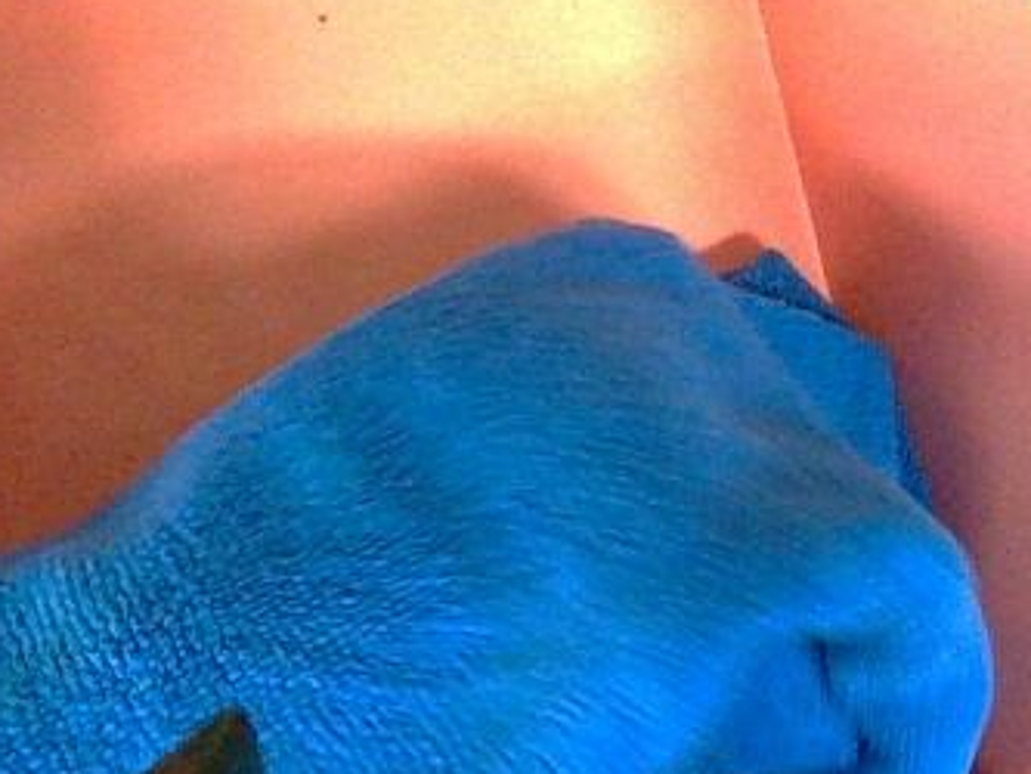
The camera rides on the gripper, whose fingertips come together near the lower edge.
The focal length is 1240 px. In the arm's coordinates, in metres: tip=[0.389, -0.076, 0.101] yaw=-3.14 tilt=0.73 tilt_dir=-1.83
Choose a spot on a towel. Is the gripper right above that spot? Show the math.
Towel: at (459, 608)
Where the gripper would land: (534, 721)
Error right in the picture ≈ -0.012 m
Error up in the picture ≈ 0.015 m
Picture right, in the arm's axes = (cos(yaw), sin(yaw)) = (cos(-3.14), sin(-3.14)) = (-1.000, -0.002)
Picture up, in the arm's axes = (-sin(yaw), cos(yaw)) = (0.002, -1.000)
Move = error right × picture right + error up × picture up = -0.012 × (-1.000, -0.002) + 0.015 × (0.002, -1.000) = (0.012, -0.015) m
New position = tip + move = (0.389, -0.076) + (0.012, -0.015) = (0.401, -0.091) m
Length of the move = √(0.012² + (-0.015)²) = 0.019 m
Lined up (within 0.02 m)? 0.019 < 0.02, so yes
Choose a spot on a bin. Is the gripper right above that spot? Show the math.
Bin: at (917, 119)
Where the gripper would land: (534, 721)
Error right in the picture ≈ 0.090 m
Error up in the picture ≈ 0.129 m
Picture right, in the arm's axes = (cos(yaw), sin(yaw)) = (cos(-3.14), sin(-3.14)) = (-1.000, -0.002)
Picture up, in the arm's axes = (-sin(yaw), cos(yaw)) = (0.002, -1.000)
Move = error right × picture right + error up × picture up = 0.090 × (-1.000, -0.002) + 0.129 × (0.002, -1.000) = (-0.090, -0.129) m
New position = tip + move = (0.389, -0.076) + (-0.090, -0.129) = (0.299, -0.205) m
Length of the move = √((-0.090)² + (-0.129)²) = 0.157 m
Lined up (within 0.02 m)? 0.157 ≥ 0.02, so no
